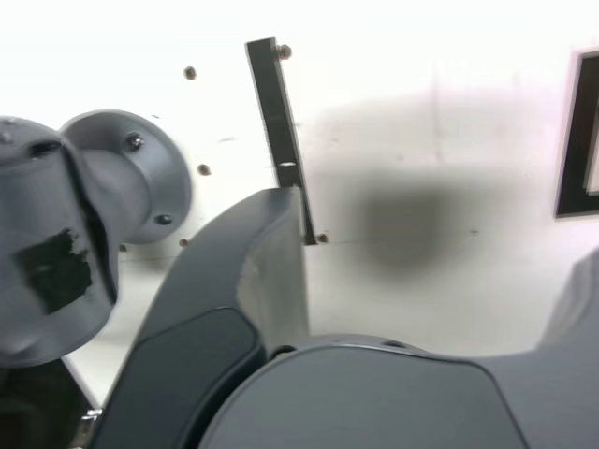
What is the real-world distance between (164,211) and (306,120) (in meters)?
0.125

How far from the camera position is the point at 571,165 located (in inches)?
9.29

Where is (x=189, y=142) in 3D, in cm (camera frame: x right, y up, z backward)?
(-7.7, 5.9, -26.2)

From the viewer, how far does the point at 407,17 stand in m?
0.209

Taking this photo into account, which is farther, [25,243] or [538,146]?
[538,146]

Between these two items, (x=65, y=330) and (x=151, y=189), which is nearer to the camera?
(x=65, y=330)

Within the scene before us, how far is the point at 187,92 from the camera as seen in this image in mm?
244

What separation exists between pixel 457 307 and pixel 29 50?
14.48 inches

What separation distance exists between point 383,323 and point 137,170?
23.3 cm

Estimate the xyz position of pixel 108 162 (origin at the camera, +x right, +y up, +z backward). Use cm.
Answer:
(-12.4, 4.1, -23.9)

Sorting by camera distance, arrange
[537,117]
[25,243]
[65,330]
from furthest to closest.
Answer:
[537,117]
[65,330]
[25,243]

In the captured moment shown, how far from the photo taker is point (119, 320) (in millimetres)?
360

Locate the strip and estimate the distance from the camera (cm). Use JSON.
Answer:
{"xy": [279, 132], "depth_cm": 25.0}

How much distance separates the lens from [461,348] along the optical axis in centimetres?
32.2

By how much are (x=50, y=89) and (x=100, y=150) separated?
5.9 cm

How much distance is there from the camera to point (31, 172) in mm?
168

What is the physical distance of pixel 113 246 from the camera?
0.716 feet

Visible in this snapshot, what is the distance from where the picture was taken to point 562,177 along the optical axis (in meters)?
0.240
